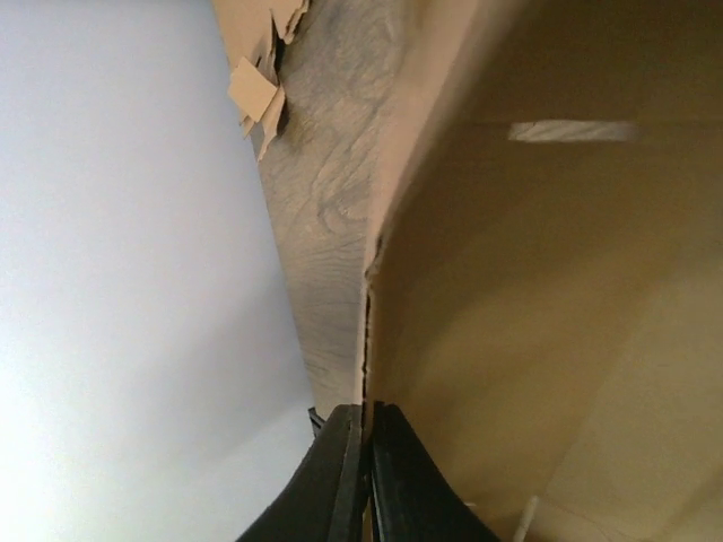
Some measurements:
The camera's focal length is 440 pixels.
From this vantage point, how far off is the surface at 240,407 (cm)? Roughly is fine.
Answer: 69
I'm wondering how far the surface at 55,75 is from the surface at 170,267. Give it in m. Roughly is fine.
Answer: 0.30
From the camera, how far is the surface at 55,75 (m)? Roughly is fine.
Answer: 0.60
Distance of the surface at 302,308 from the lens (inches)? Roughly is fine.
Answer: 24
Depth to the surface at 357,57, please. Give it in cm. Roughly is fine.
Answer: 33
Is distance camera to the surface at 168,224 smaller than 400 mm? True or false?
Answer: False
